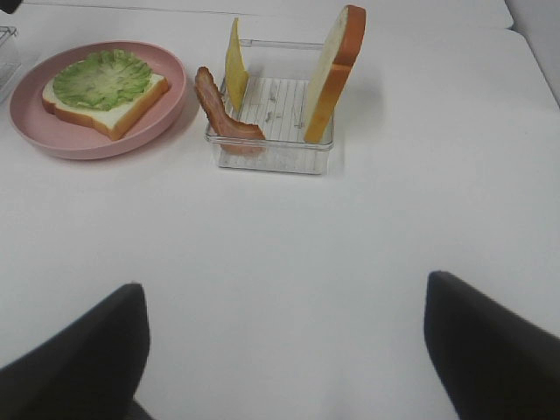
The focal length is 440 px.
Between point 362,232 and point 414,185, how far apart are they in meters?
0.09

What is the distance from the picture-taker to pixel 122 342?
0.10m

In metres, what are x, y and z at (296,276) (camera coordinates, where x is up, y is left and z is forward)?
(-0.076, -0.015, 0.399)

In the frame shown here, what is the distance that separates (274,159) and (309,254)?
4.49 inches

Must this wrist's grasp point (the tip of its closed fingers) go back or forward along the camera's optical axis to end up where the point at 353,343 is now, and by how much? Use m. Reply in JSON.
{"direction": "forward", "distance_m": 0.238}

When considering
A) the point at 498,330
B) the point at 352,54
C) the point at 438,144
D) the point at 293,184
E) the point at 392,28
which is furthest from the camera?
the point at 392,28

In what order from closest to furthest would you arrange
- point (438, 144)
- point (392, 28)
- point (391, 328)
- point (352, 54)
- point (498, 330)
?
point (498, 330) < point (391, 328) < point (352, 54) < point (438, 144) < point (392, 28)

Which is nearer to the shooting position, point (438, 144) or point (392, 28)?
point (438, 144)

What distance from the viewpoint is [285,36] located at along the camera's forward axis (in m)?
0.66

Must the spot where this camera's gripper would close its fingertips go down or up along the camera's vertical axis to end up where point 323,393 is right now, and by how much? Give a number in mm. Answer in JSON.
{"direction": "down", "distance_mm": 120}

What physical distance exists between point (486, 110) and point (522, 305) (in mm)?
265

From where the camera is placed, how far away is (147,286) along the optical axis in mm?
394

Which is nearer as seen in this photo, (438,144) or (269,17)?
(438,144)

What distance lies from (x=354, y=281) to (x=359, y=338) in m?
0.05

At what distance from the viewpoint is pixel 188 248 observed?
0.42m

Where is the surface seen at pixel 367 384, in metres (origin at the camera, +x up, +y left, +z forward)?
(-0.147, -0.067, 0.338)

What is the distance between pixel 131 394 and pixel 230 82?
0.45 metres

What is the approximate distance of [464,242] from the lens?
42.2 cm

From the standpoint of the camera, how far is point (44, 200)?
458mm

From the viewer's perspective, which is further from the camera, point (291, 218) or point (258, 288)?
point (291, 218)

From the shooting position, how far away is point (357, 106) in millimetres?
556

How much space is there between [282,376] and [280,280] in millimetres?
84

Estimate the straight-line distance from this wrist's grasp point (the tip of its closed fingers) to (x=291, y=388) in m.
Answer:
0.25

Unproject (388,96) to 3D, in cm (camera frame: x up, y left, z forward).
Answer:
(12.5, -14.1, 56.7)

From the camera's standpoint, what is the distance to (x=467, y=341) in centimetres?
9.8

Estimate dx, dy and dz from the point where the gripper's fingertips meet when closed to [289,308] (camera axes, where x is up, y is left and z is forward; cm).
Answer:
(-6.8, -0.8, 25.8)

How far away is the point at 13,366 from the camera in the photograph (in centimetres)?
7.9
